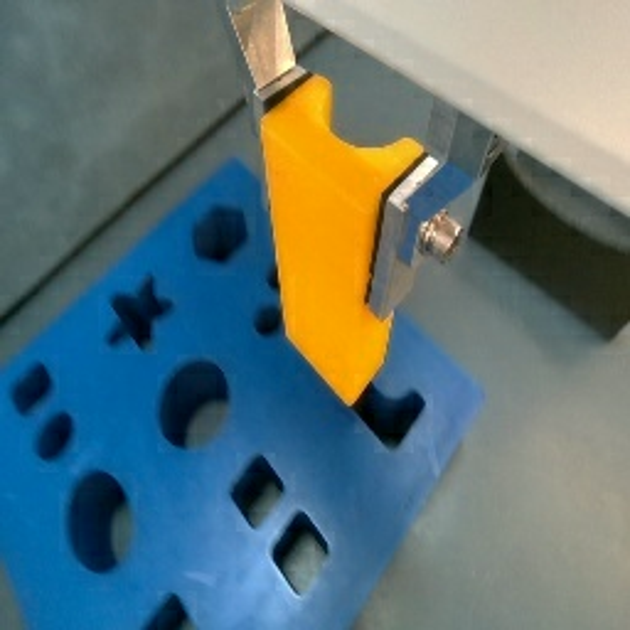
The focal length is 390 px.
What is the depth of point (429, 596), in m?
0.220
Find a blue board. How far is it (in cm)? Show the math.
Position in the image: (296, 503)
Edges: (57, 323), (360, 604)
Size in pixels = sqrt((360 - 57)^2 + (604 - 323)^2) = 413 px
True size: about 22.6 cm
Distance = focal length * true size / size in pixels = 390 * 22.6 / 413 = 21.3 cm
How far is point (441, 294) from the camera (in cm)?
30.1
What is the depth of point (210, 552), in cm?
19.2
